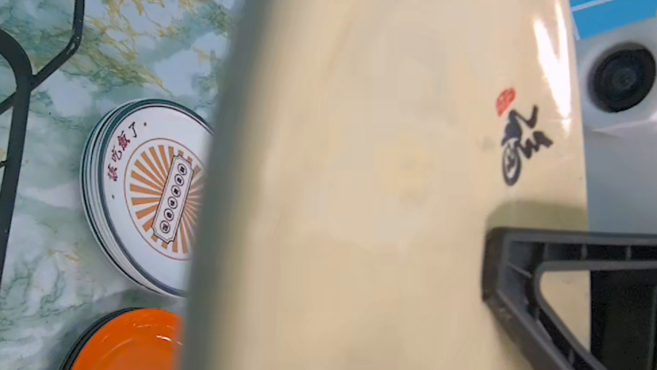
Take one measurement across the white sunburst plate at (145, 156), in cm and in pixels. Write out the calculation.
True span ~ 16.1 cm
Edges: (127, 274), (155, 100)
Apparent span = sqrt((155 - 127)**2 + (274 - 100)**2) = 176 px
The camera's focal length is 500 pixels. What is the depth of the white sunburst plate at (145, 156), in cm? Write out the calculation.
Depth = focal length * true span / apparent span = 500 * 16.1 / 176 = 45.7 cm
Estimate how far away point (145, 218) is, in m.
0.441
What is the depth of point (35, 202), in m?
0.397
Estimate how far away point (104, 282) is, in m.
0.427
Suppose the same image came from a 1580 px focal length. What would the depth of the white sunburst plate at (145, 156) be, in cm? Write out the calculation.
Depth = focal length * true span / apparent span = 1580 * 16.1 / 176 = 144.5 cm
